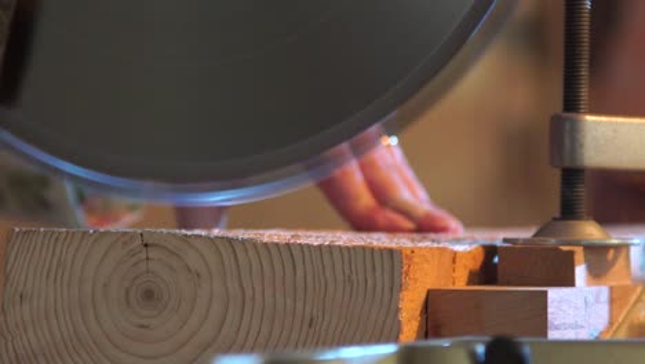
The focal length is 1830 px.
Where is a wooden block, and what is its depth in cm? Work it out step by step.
Location: (518, 312)
Edge pixels: (427, 312), (609, 312)
Size in pixels = 609 - 427 = 182 px
True size ≈ 6.5 cm
Distance from the camera = focal length × true size / size in pixels = 1830 × 6.5 / 182 = 65.4 cm
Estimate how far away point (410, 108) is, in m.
0.671
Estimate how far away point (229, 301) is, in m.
0.656
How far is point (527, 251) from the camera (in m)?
0.681
